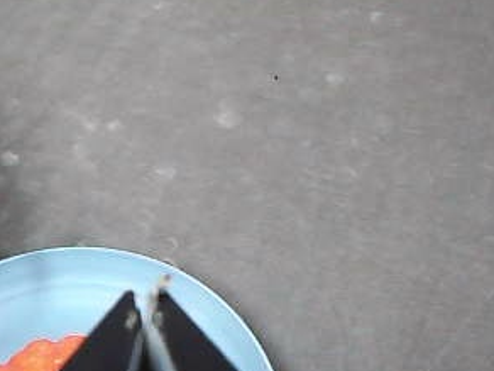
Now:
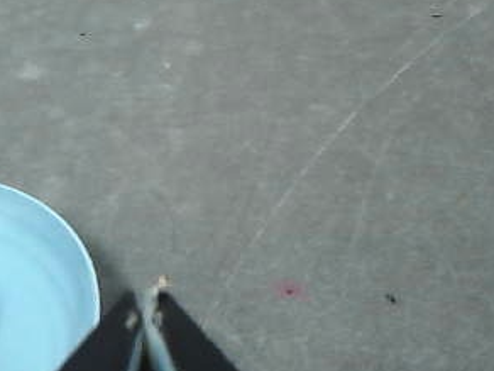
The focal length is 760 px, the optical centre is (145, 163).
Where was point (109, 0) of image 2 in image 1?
[304, 35]
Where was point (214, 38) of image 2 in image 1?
[403, 116]
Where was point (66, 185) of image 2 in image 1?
[254, 273]
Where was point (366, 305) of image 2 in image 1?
out of view
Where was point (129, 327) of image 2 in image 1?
on the gripper
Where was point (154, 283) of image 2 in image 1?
out of view
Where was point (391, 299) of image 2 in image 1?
out of view
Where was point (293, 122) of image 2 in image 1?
[468, 253]
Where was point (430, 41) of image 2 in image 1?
out of view
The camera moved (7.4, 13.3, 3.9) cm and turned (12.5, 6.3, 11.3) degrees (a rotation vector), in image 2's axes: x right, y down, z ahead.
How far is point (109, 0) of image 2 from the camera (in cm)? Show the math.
Same point in image 1: (304, 35)
Lens distortion: small
Corrected for the turn = (304, 35) rotated by (-12.5, -6.3, -11.3) degrees = (206, 182)
Disparity in y = 182 - 0 = 182 px
Pixels from centre = 182 - 163 = 19 px
Depth = (focal length * move down - pixels from centre * move ahead) / disparity = (760 * 13.3 - 19 * 3.9) / 182 = (10108 - 74.1) / 182 = 10033.9 / 182 = 55.1 cm
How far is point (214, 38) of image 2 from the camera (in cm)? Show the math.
Same point in image 1: (403, 116)
Lens distortion: small
Corrected for the turn = (403, 116) rotated by (-12.5, -6.3, -11.3) degrees = (316, 240)
Disparity in y = 240 - 38 = 202 px
Pixels from centre = 240 - 163 = 77 px
Depth = (focal length * move down - pixels from centre * move ahead) / disparity = (760 * 13.3 - 77 * 3.9) / 202 = (10108 - 300.3) / 202 = 9807.7 / 202 = 48.6 cm
